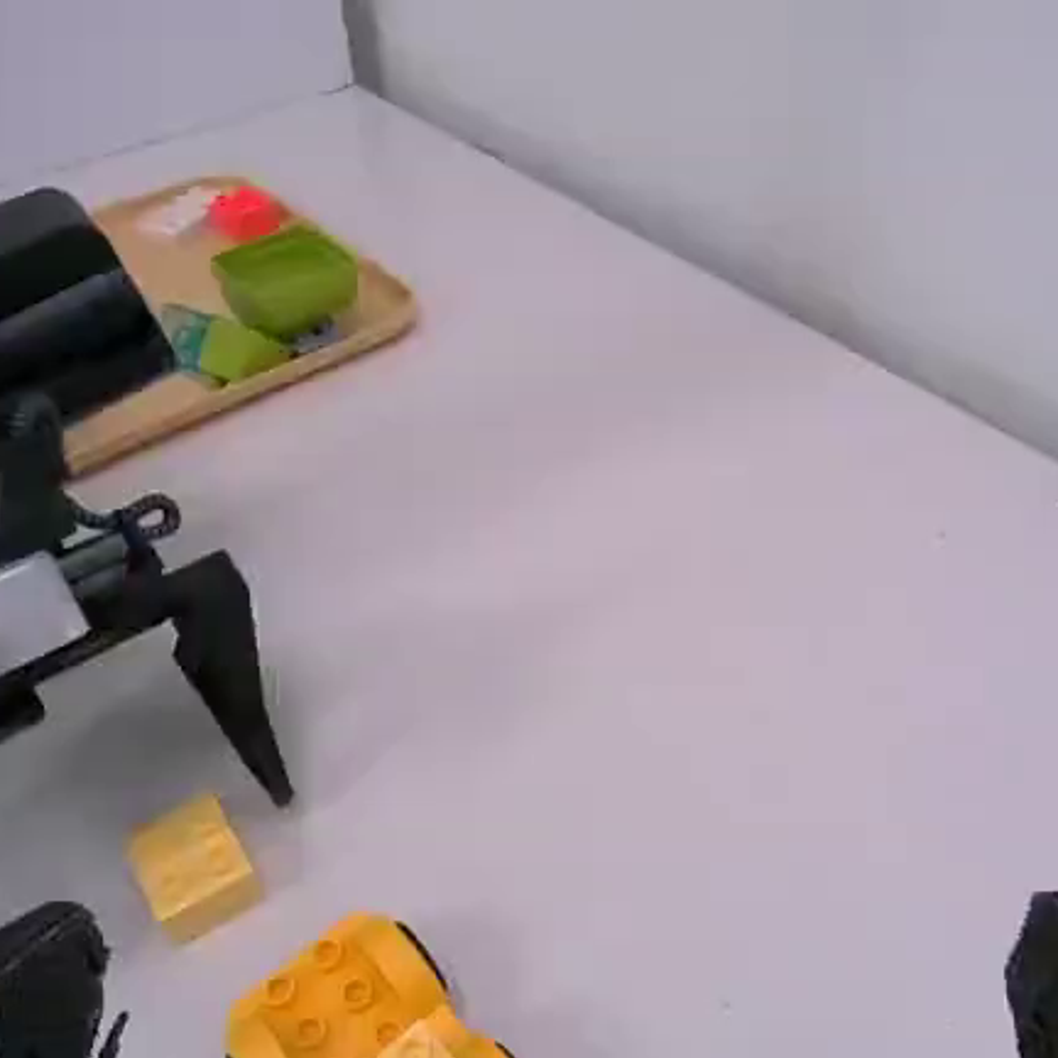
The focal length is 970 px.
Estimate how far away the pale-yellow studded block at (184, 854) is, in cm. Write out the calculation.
Actual size ≈ 4.0 cm
Edge pixels: (164, 817), (220, 923)
Size in the image = √((220 - 164)² + (923 - 817)²) = 120 px
Depth = focal length · actual size / size in the image = 970 · 4.0 / 120 = 32.3 cm
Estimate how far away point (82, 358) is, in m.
0.293
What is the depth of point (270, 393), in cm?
52.5
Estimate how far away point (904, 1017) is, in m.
0.288
